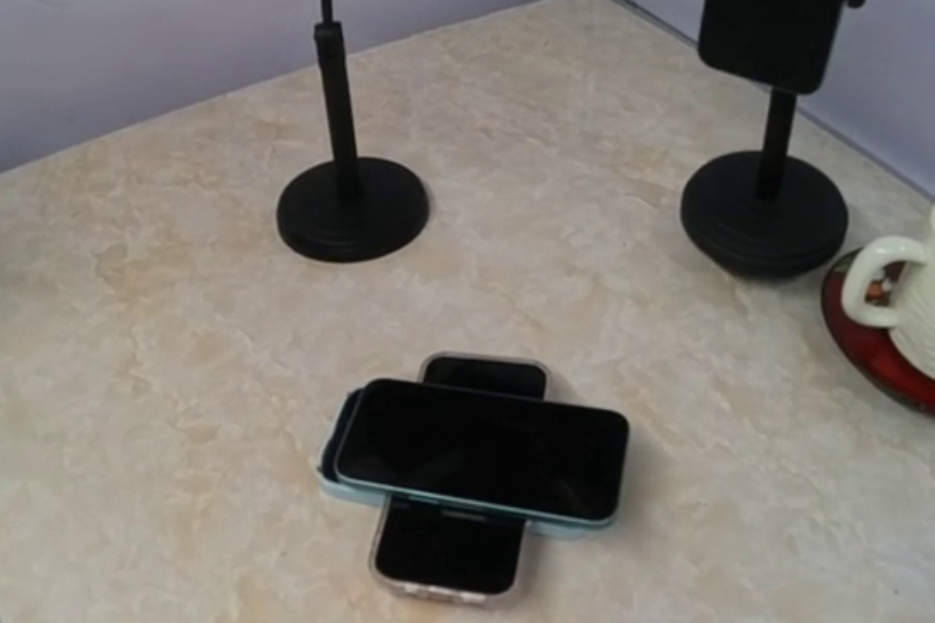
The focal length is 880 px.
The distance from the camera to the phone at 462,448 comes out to 0.453 metres.
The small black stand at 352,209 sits 0.627 metres from the camera.
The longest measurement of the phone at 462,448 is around 0.144 metres.
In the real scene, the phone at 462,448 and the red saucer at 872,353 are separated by 0.264 metres, point to point.
